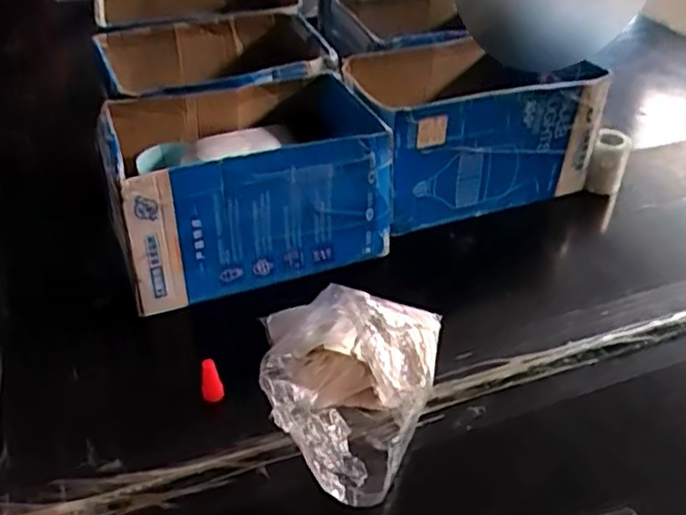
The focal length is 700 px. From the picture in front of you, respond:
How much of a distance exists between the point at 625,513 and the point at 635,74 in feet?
3.639

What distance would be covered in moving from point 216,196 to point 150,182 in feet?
0.197

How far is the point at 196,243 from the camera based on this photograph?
0.674 m

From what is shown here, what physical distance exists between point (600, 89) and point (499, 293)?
27.8cm

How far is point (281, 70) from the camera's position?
32.00 inches

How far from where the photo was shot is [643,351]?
0.658m

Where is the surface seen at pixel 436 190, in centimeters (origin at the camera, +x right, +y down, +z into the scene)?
(10.6, -7.6, 79.2)

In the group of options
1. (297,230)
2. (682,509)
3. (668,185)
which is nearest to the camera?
(682,509)

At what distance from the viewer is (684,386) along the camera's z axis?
24.50 inches

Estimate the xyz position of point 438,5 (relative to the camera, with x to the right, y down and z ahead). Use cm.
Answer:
(14.6, -38.3, 106.1)

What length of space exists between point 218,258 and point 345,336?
0.163 meters

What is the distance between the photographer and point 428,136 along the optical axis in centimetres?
75.4

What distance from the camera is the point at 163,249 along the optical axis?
0.667 m

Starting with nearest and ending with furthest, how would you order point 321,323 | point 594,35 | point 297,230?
point 321,323, point 297,230, point 594,35

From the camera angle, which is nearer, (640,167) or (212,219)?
(212,219)

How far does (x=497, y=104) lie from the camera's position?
0.760 meters

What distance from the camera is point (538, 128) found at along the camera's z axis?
0.799 meters

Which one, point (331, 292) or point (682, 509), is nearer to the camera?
point (682, 509)

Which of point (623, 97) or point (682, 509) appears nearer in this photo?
point (682, 509)

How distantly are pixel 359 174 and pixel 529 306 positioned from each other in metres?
0.362

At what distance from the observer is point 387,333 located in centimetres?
60.8

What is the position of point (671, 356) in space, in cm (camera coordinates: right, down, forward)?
(30.8, 9.2, 65.2)

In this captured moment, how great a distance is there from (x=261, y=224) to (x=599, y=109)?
42.1cm
